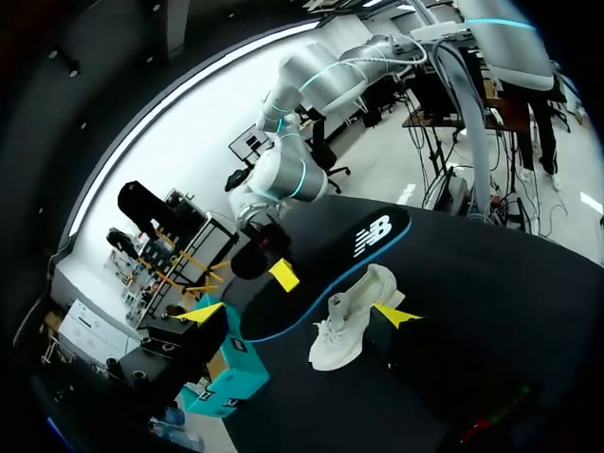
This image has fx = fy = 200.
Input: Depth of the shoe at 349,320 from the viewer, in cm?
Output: Around 35.7 cm.
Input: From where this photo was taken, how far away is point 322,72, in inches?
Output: Around 12.3 in.
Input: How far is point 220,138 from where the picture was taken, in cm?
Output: Around 277.7 cm.
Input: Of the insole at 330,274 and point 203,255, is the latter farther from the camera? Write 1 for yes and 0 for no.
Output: 1
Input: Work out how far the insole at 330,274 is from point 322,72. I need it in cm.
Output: Around 37.6 cm.
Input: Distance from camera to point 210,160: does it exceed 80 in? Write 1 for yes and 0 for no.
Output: 1
